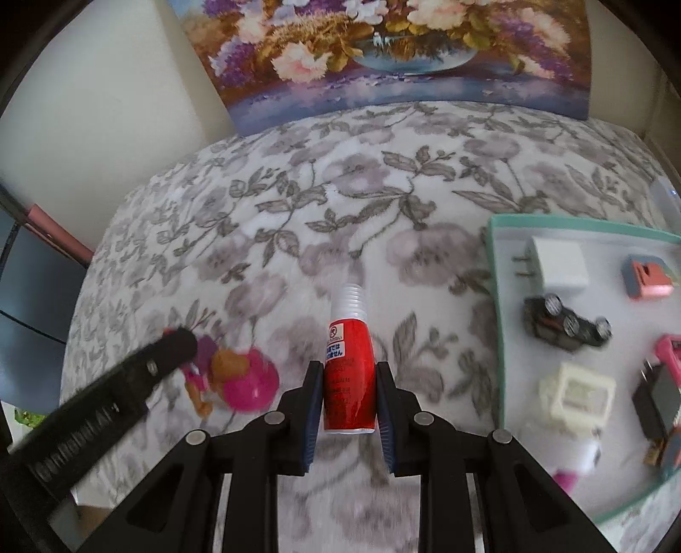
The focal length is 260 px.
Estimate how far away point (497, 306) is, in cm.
14.4
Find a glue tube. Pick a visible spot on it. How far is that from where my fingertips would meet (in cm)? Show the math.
Where the fingertips would meet: at (347, 371), depth ≈ 12.9 cm
Glue tube: at (348, 369), depth ≈ 10.9 cm
Ahead = object depth - fingertip depth = 10.9 - 12.9 = -2.0 cm
Right of the fingertips ≈ 0.0 cm
Down from the fingertips ≈ -0.7 cm
Distance = √(ahead² + right² + down²) = √((-2.0)² + 0.0² + (-0.7)²) = 2.1 cm
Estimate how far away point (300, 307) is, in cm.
20.8
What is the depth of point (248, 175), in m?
0.309
